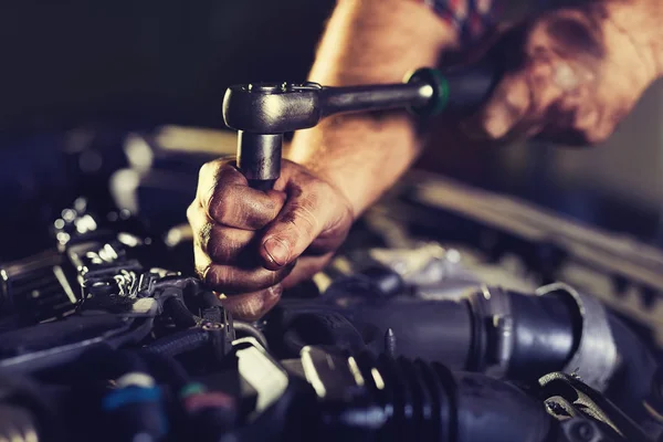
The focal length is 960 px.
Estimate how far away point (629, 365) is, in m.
0.62
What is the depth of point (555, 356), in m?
0.61
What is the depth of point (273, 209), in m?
0.59
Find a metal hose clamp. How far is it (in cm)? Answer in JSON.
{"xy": [591, 339], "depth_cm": 61.0}
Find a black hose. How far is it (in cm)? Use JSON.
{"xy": [179, 343], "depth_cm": 51.4}
